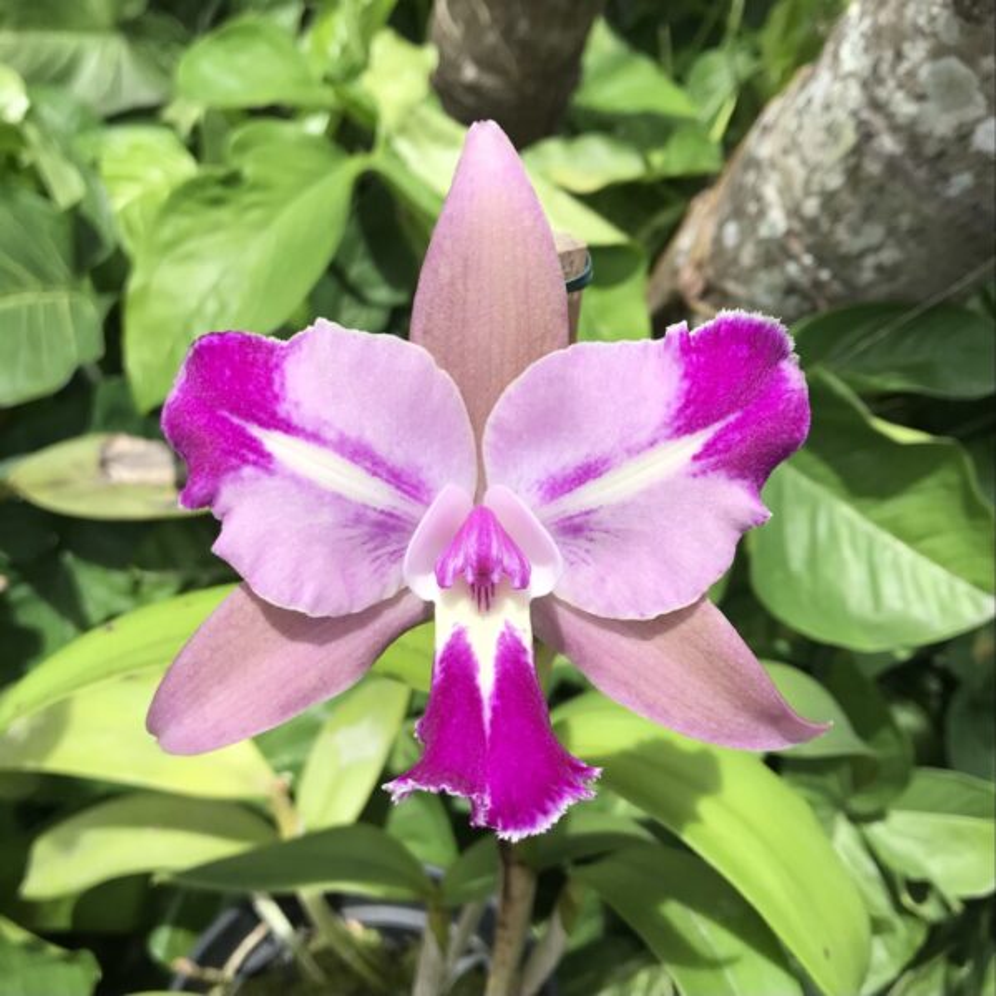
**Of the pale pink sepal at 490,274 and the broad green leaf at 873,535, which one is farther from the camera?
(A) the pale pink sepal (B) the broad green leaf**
B

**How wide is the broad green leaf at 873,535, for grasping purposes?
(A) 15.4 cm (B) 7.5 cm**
B

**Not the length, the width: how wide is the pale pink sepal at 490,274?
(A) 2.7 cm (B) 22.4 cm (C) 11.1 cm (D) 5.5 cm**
A

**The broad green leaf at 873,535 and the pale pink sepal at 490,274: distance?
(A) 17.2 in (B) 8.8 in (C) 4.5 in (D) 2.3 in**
B

